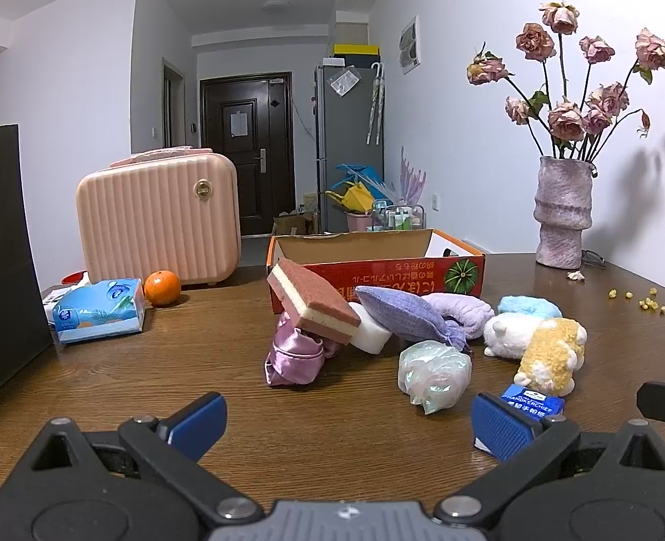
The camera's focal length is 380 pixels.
point [132, 367] z distance from camera	401 millimetres.
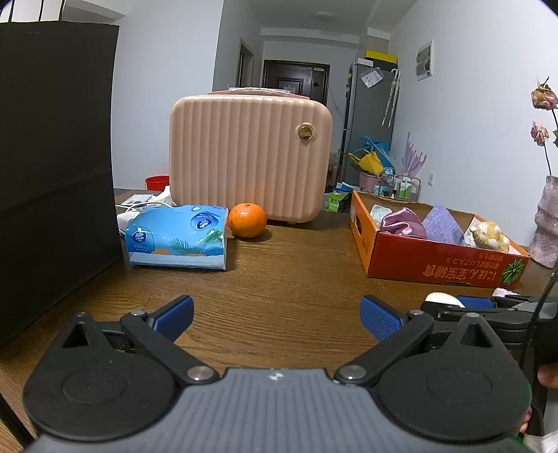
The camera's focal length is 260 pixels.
point [280, 293] z distance from camera	302 millimetres.
